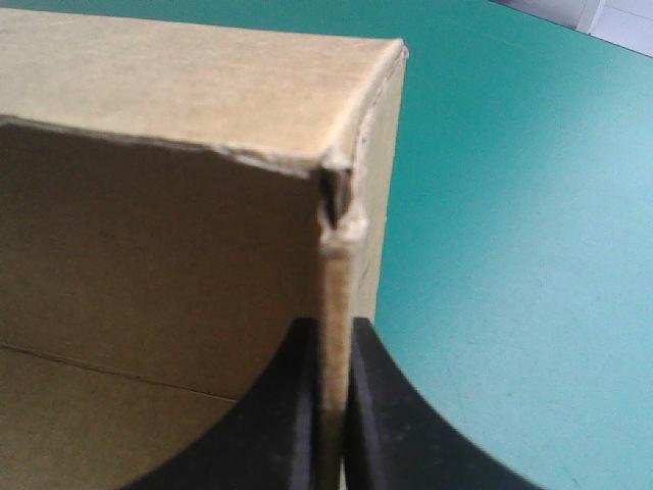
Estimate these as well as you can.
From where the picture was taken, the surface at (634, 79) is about 16.0 in away.
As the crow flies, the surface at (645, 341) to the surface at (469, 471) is 10.2 in.
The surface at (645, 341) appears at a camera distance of 10.7 in.
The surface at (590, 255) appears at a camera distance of 12.0 in.
